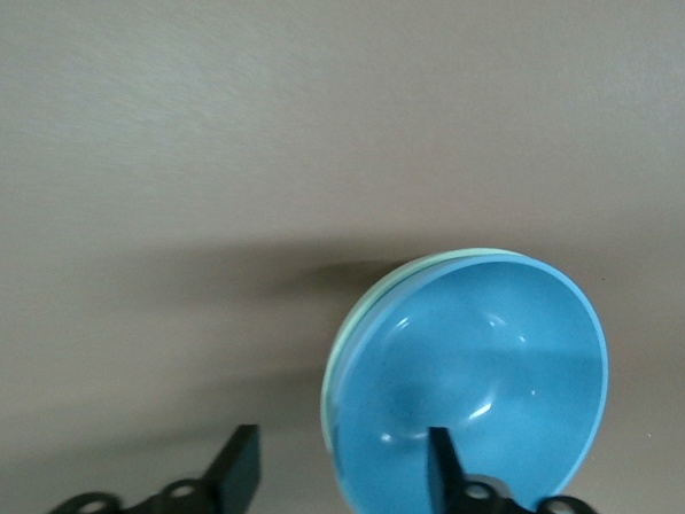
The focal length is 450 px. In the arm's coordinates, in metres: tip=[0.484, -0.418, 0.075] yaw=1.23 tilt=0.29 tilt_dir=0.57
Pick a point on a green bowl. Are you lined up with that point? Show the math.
Green bowl: at (329, 391)
Spot straight below the gripper: (334, 417)
Gap right in the picture ~ 0.000 m
Gap up in the picture ~ 0.009 m
Picture right, in the arm's axes = (cos(yaw), sin(yaw)) = (cos(1.23), sin(1.23)) = (0.334, 0.942)
Picture up, in the arm's axes = (-sin(yaw), cos(yaw)) = (-0.942, 0.334)
Move = gap right * picture right + gap up * picture up = 0.000 * (0.334, 0.942) + 0.009 * (-0.942, 0.334) = (-0.008, 0.003) m
Target = tip + move = (0.484, -0.418) + (-0.008, 0.003) = (0.476, -0.415) m
Length of the move = sqrt((-0.008)**2 + 0.003**2) = 0.009 m
Lined up (within 0.02 m)? 0.009 < 0.02, so yes
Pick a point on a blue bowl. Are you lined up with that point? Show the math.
Blue bowl: at (482, 389)
Spot straight below the gripper: (334, 417)
Gap right in the picture ~ 0.086 m
Gap up in the picture ~ -0.019 m (measured parallel to the ground, though from here the point appears above the landing spot)
Picture right, in the arm's axes = (cos(yaw), sin(yaw)) = (cos(1.23), sin(1.23)) = (0.334, 0.942)
Picture up, in the arm's axes = (-sin(yaw), cos(yaw)) = (-0.942, 0.334)
Move = gap right * picture right + gap up * picture up = 0.086 * (0.334, 0.942) + (-0.019) * (-0.942, 0.334) = (0.047, 0.075) m
Target = tip + move = (0.484, -0.418) + (0.047, 0.075) = (0.531, -0.343) m
Length of the move = sqrt(0.047**2 + 0.075**2) = 0.089 m
Lined up (within 0.02 m)? 0.089 >= 0.02, so no
